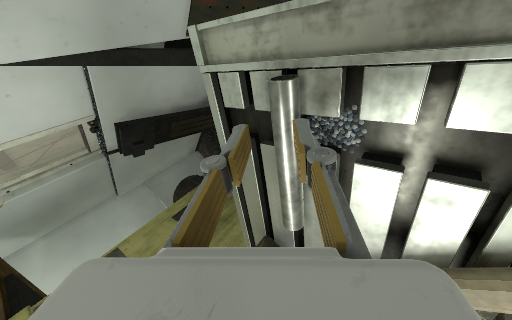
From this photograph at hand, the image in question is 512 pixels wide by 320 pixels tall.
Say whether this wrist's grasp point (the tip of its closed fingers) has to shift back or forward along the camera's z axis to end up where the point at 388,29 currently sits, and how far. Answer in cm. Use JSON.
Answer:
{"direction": "back", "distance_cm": 2.3}

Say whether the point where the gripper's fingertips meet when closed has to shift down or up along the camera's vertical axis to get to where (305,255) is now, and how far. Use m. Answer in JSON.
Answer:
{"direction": "down", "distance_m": 0.038}

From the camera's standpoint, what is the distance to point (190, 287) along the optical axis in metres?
0.048

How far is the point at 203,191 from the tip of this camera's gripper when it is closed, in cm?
7.9

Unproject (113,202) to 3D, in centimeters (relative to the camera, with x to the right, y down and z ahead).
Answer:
(-122.0, 36.4, 180.5)

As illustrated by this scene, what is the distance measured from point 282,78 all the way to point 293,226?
0.591ft

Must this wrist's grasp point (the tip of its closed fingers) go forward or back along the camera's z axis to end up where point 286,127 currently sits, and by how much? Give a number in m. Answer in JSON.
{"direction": "forward", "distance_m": 0.031}

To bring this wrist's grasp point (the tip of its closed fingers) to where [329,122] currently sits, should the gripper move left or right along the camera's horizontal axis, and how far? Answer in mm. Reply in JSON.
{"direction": "right", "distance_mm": 67}

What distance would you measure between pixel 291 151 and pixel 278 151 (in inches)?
0.55

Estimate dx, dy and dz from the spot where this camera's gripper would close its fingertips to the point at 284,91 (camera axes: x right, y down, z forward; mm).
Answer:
(13, -47, 14)

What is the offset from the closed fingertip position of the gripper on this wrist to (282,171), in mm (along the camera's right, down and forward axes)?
(17, 26, 61)

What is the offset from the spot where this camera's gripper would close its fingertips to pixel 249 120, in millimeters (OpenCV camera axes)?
(-21, -42, 125)

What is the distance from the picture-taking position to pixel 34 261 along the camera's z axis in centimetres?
143.2

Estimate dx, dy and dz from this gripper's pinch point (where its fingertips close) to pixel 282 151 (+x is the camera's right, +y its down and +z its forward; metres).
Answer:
(0.016, 0.004, 0.047)

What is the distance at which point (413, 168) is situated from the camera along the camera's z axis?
19.9cm

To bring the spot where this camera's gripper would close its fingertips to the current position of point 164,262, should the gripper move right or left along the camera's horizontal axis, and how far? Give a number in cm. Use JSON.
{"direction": "left", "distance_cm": 3.6}

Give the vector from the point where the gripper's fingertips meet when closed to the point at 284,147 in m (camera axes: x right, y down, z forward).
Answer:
(0.017, 0.000, 0.043)

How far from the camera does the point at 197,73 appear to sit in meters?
1.363

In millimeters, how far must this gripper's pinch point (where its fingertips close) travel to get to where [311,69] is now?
78
